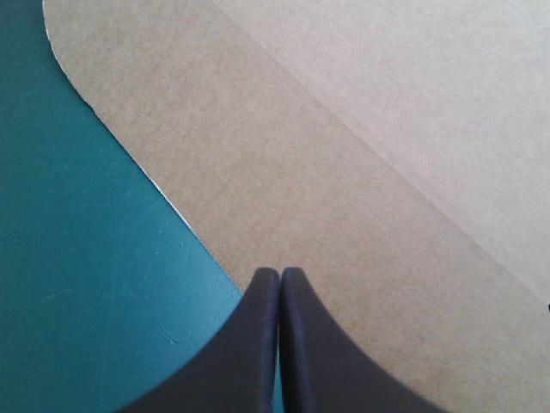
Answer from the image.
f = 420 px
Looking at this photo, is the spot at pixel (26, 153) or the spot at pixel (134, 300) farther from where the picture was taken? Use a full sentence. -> Checking the spot at pixel (26, 153) against the spot at pixel (134, 300), the farther from the camera turns out to be the spot at pixel (26, 153).
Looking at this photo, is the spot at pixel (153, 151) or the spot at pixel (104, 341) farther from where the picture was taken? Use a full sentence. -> Checking the spot at pixel (153, 151) against the spot at pixel (104, 341), the farther from the camera turns out to be the spot at pixel (153, 151).
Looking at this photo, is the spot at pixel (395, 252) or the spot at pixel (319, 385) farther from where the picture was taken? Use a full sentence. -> Checking the spot at pixel (395, 252) against the spot at pixel (319, 385), the farther from the camera turns out to be the spot at pixel (395, 252).
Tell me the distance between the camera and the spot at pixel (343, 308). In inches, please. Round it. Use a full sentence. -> Seen from the camera, the spot at pixel (343, 308) lies at a depth of 8 inches.
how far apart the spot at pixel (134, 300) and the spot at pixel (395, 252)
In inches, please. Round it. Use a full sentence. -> The distance of the spot at pixel (134, 300) from the spot at pixel (395, 252) is about 5 inches.
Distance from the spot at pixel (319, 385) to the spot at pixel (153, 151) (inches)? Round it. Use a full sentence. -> The actual distance between the spot at pixel (153, 151) and the spot at pixel (319, 385) is close to 8 inches.
